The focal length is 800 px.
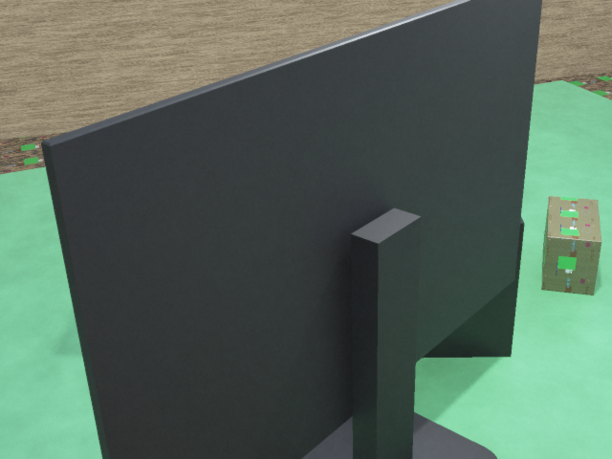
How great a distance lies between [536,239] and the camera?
1166mm

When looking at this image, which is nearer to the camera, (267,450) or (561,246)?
(267,450)

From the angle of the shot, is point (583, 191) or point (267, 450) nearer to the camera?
point (267, 450)

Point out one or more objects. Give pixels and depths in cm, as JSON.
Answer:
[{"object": "box", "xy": [571, 246], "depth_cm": 100.6}]

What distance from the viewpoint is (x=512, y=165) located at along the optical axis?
2.560ft

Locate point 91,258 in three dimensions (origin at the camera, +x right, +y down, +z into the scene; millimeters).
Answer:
(-112, 15, 418)

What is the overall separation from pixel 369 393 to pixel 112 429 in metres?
0.25

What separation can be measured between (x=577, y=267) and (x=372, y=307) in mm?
499

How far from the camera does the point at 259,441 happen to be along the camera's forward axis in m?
0.58

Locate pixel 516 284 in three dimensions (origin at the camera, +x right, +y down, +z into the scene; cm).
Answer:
(22.8, 5.9, 87.6)

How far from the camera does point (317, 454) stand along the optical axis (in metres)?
0.77

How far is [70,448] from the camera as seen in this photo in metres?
0.81

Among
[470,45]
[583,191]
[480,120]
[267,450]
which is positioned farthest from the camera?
[583,191]

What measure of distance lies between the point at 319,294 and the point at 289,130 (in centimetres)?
13.7

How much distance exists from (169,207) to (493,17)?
1.183ft

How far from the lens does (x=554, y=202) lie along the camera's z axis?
1095 mm

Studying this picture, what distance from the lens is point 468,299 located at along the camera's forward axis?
78.9 cm

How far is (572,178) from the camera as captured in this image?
4.437ft
